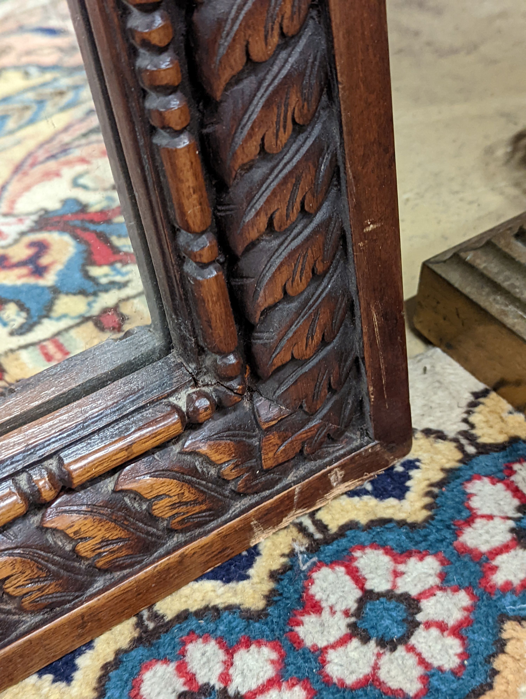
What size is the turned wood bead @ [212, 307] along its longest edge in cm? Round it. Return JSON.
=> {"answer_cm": 3}
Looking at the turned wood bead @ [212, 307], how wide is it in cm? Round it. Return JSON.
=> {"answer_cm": 1}
